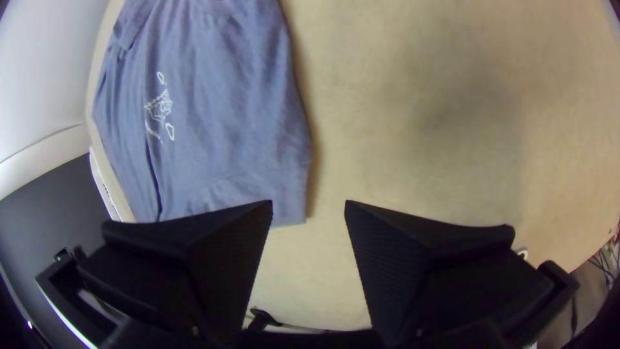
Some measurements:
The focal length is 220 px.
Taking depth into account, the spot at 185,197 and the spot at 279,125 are 20 cm apart.
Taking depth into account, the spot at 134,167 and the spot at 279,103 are 38 cm apart.
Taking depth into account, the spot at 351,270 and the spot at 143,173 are 38 cm apart.
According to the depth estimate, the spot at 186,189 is 26 cm from the camera.
